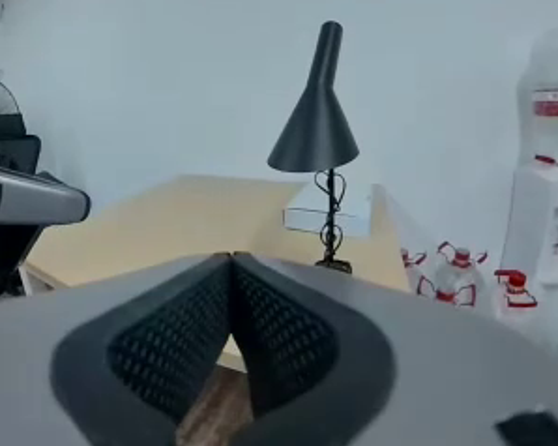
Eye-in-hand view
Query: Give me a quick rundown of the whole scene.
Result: A gripper with dark, mesh-textured fingers is in the foreground, facing a light wood tabletop with a lamp and a pale box on it. Clear plastic bottles with red caps and handles are off to the right, and part of some dark and grey equipment shows on the left. The wall behind is plain and pale.
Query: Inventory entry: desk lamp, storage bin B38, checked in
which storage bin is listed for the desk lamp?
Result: Bin B38
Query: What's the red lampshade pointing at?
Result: The lampshade is black, not red, and it points down toward the tabletop.
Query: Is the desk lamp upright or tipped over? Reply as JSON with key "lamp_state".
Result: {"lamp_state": "upright"}
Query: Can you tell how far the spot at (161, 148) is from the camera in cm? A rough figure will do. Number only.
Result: 151
